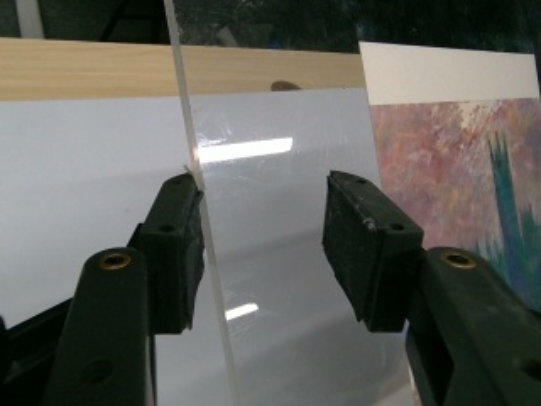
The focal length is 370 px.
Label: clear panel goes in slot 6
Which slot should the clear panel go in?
The clear panel should go in slot 6.

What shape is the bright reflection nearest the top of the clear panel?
It is a long, thin strip.

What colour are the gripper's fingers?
Black

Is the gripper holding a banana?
No, there is no banana in the gripper.

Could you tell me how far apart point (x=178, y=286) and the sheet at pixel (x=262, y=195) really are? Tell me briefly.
Best guess: 4.5cm.

